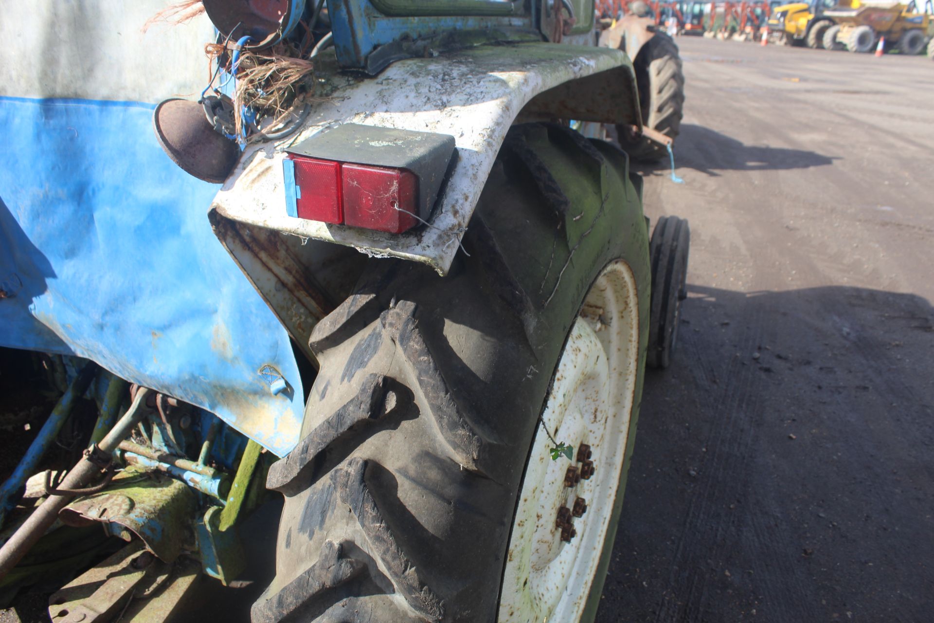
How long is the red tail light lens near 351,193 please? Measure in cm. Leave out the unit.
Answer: 16.6
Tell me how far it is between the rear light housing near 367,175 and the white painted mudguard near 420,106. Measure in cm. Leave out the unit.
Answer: 19.7
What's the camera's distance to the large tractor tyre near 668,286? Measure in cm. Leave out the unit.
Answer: 268.9
